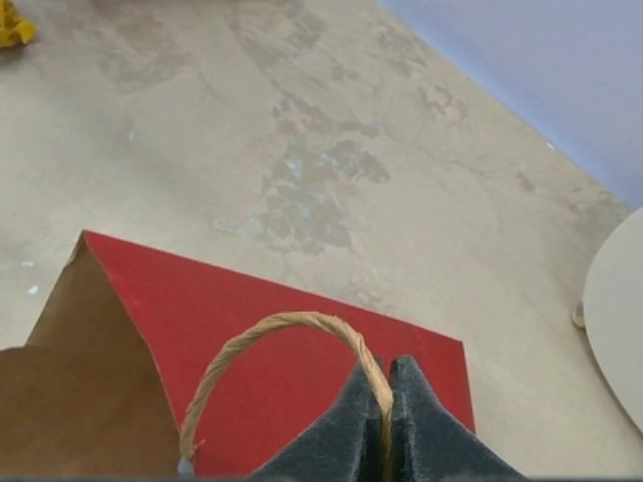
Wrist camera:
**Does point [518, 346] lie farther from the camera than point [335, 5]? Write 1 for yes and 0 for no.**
0

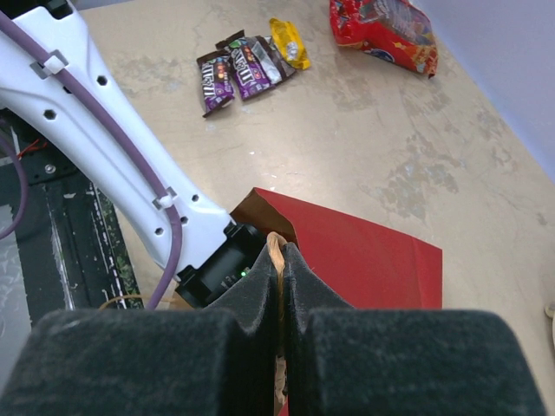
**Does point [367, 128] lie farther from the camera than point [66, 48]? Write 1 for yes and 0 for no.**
1

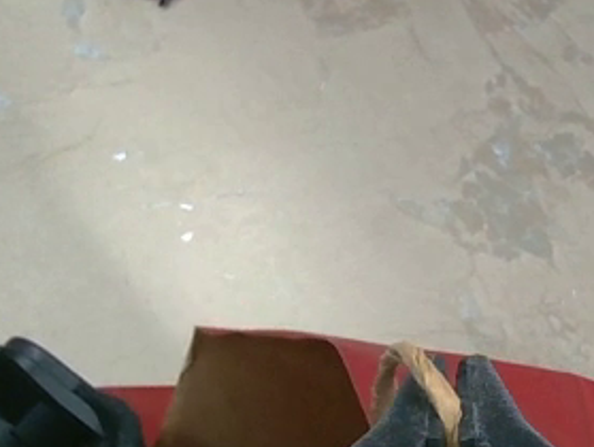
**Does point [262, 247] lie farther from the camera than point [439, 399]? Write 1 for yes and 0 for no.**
1

